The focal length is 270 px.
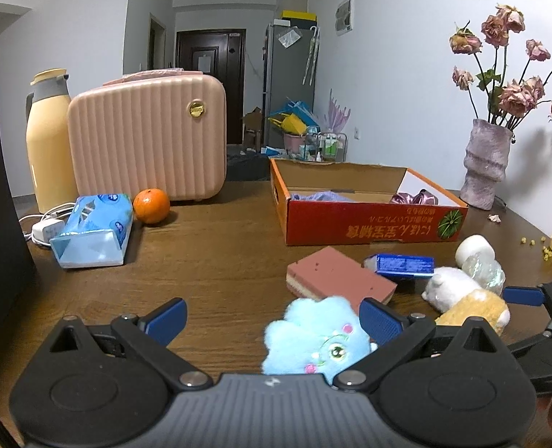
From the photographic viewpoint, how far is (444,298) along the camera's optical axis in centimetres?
24.5

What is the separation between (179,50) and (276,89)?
95.25 inches

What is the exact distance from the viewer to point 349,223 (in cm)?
37.1

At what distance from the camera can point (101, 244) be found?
293 millimetres

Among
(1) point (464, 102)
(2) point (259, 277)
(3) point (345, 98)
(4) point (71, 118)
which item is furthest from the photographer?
(3) point (345, 98)

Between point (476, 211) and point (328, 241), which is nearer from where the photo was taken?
point (328, 241)

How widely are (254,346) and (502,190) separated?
3.110 feet

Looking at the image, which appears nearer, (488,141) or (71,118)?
(71,118)

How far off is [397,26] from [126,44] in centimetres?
236.0

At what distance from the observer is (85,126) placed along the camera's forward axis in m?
0.373

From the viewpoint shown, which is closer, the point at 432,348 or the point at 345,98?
the point at 432,348

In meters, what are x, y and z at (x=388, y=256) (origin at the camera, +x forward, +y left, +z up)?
(0.279, -0.124, -0.035)

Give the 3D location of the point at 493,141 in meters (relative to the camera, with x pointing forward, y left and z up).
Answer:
(0.503, -0.558, 0.220)

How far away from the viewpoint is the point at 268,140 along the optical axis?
300.4 cm

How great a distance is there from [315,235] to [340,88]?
7.086 ft

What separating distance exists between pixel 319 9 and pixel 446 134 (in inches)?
97.21

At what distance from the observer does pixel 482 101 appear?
0.720 m

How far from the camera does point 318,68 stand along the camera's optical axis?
2.588m

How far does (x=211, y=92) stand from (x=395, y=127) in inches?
51.00

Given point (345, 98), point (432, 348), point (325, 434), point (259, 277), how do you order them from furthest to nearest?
point (345, 98) → point (259, 277) → point (432, 348) → point (325, 434)

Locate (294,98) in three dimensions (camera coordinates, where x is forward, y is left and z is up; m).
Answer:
(2.825, -0.211, 1.420)

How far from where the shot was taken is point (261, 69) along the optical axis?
13.619 ft

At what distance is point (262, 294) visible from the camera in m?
0.291
